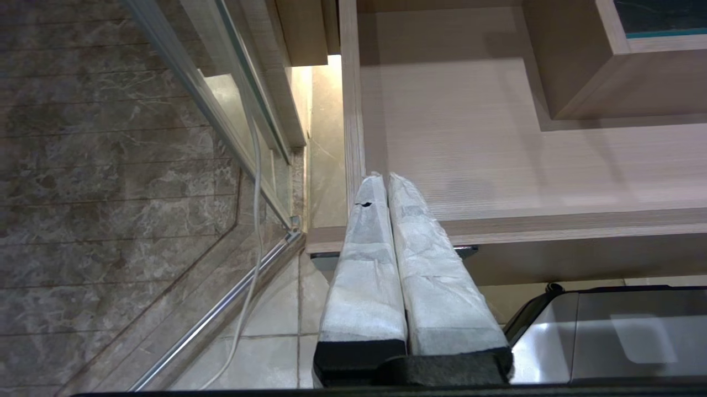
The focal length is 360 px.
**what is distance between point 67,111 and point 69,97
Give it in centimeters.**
about 3.7 centimeters

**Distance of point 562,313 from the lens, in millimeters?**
about 394 millimeters

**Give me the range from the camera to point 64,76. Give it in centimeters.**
about 80.8 centimeters

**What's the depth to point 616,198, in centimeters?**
about 42.2 centimeters

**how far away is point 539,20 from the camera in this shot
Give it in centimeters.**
about 46.4 centimeters

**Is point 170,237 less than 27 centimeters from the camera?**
no

